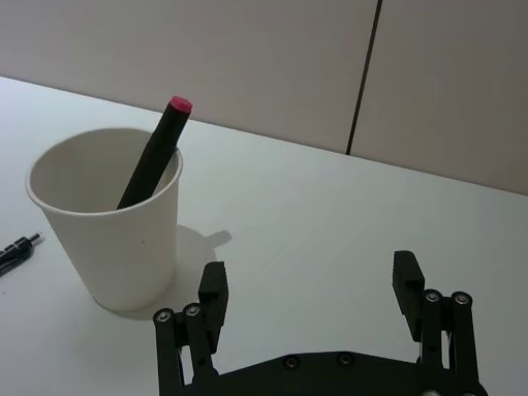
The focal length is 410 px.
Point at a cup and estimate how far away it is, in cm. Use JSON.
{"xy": [118, 222], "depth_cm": 24.9}
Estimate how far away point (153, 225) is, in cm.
26.8
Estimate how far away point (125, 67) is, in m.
0.497
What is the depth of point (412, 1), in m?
0.375
